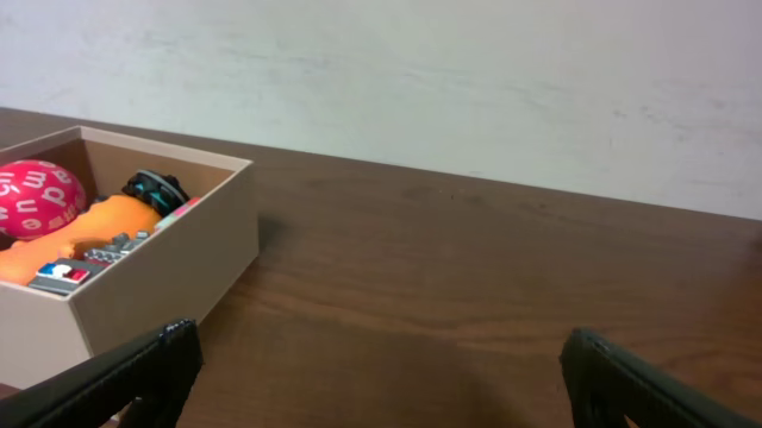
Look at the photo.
> How far away is the box at (168, 283) from the hand's fingertips?
[A] 212mm [B] 393mm
A
> Forward distance along the gripper's axis, fingertips to the red ball at (43, 201)?
[A] 55mm [B] 102mm [C] 189mm
C
> Sideways move to line up with the red ball at (43, 201), please.
[A] right 250mm [B] left 250mm
B
